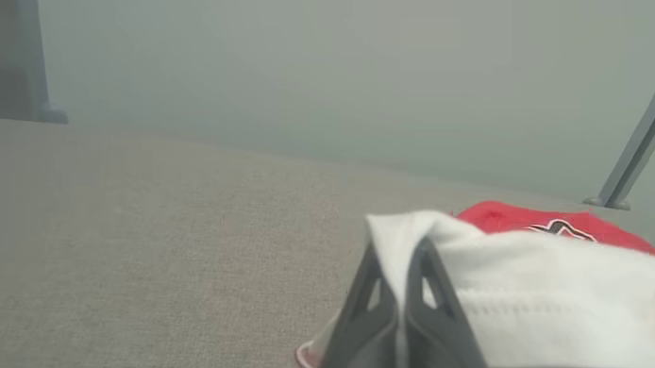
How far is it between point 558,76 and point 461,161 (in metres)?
0.207

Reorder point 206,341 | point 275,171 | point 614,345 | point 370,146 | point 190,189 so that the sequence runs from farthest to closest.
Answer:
point 370,146 > point 275,171 > point 190,189 > point 206,341 > point 614,345

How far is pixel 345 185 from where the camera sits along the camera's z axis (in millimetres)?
429

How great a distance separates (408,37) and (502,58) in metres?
0.152

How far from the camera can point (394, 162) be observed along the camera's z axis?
0.789 m

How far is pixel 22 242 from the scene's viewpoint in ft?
0.992

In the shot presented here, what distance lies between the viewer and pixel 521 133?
759 millimetres

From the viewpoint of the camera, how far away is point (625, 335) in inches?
3.67

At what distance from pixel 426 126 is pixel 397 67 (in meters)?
0.110

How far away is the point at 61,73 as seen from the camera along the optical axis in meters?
0.730

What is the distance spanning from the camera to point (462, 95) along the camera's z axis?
729 mm

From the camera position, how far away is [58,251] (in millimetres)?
298

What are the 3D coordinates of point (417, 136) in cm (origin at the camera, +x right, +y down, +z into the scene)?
(14.9, -7.9, 76.5)

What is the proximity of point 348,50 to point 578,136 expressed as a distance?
16.55 inches

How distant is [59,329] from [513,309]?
0.236 metres

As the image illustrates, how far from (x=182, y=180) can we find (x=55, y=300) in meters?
0.143

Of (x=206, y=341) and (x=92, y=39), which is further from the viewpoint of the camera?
(x=92, y=39)

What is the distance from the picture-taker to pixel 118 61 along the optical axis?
71.8 centimetres

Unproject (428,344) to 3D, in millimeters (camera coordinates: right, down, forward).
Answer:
(16, 26, 71)

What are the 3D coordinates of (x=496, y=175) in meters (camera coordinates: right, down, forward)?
(0.300, -0.017, 0.796)

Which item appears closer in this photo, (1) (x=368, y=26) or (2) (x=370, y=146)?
(1) (x=368, y=26)

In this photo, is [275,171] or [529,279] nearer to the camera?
[529,279]

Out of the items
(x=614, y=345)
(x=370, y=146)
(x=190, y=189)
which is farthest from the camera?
(x=370, y=146)
